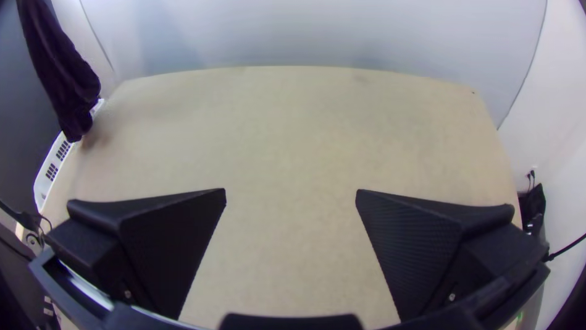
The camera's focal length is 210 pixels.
In the comparison between point <312, 181> and point <317, 80>, the closer to the camera is point <312, 181>.
In the comparison between point <203, 173> and point <291, 302>, the closer to the camera is point <291, 302>.
In the comparison between point <150, 160> and point <304, 217>, the closer to the camera is point <304, 217>.
